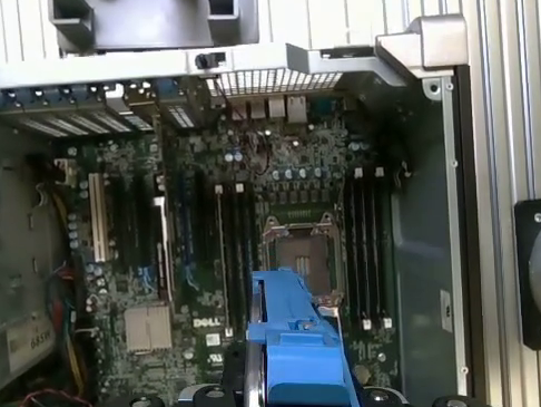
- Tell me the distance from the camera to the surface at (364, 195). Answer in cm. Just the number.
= 44.8
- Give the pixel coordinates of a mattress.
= not visible
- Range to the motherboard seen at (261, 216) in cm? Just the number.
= 44.2
